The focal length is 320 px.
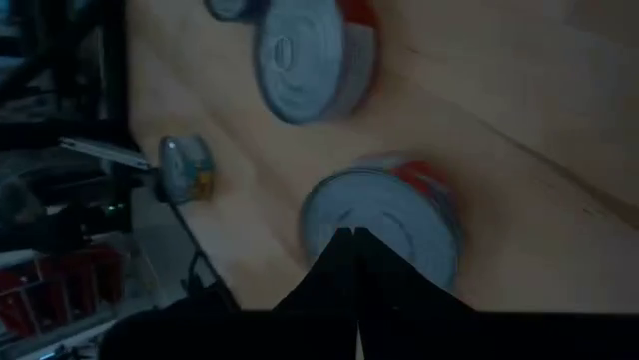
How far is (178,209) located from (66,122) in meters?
0.275

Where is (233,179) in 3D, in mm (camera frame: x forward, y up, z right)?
(352, 2, -95)

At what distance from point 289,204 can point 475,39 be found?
0.620ft

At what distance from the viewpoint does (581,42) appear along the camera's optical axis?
0.403ft

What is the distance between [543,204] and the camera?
14.3 centimetres

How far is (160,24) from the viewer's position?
421mm

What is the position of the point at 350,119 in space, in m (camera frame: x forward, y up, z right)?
(0.215, 0.041, 0.020)

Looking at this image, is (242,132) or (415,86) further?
(242,132)

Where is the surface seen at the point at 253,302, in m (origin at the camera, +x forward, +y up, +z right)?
(0.372, -0.139, -0.078)

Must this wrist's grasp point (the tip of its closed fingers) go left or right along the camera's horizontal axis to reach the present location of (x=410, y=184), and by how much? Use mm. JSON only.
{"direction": "right", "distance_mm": 32}

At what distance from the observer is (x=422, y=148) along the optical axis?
0.592 feet

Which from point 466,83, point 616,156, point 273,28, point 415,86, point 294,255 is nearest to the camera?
point 616,156

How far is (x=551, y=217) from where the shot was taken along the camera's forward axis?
5.55 inches

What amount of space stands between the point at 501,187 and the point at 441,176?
0.099 ft

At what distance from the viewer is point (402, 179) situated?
0.152 metres

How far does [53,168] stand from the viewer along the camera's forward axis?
1052 mm

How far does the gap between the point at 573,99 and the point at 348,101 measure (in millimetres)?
107

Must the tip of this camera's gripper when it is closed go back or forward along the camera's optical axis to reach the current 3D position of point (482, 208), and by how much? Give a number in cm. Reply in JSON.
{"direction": "forward", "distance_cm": 5.3}

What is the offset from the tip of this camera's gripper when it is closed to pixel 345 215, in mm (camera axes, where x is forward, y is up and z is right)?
(61, 1, 3)

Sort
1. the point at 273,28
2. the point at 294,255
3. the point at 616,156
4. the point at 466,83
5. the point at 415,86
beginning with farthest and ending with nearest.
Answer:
the point at 294,255 → the point at 273,28 → the point at 415,86 → the point at 466,83 → the point at 616,156

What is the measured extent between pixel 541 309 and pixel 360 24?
16.8 centimetres

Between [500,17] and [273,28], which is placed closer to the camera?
[500,17]

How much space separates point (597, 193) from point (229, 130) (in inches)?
11.83

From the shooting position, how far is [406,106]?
0.600ft

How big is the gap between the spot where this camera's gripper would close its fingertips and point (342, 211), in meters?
0.062

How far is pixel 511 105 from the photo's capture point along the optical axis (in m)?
0.144

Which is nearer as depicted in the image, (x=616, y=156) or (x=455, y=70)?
(x=616, y=156)
